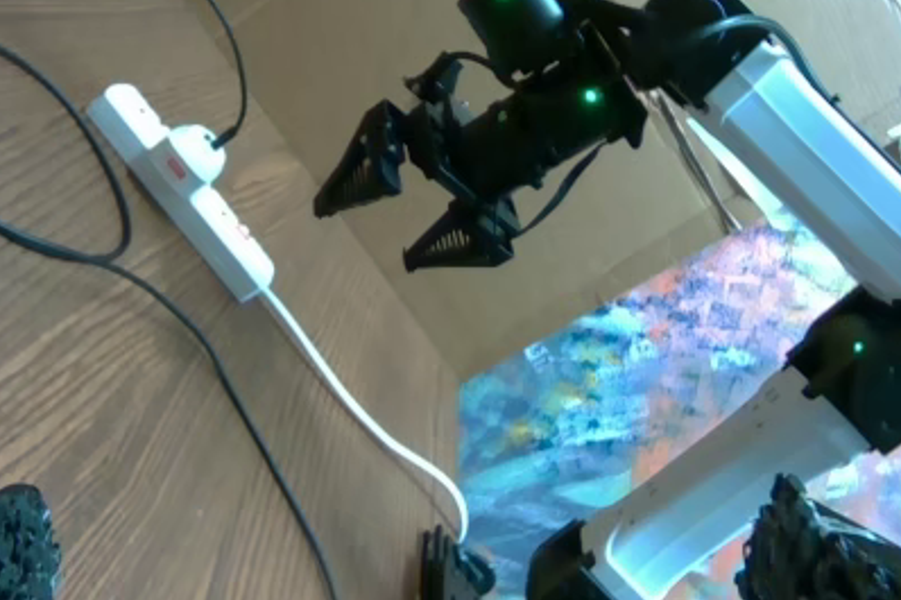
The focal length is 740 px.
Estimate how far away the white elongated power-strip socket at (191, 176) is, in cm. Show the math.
True span ≈ 20.3 cm
Opposite edges: (115, 85), (273, 274)
Span in the image = √((273 - 115)² + (274 - 85)²) = 246 px
Depth = focal length × true span / span in the image = 740 × 20.3 / 246 = 61.1 cm
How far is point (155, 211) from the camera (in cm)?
59.5
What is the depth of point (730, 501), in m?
0.478
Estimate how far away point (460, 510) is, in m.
0.785
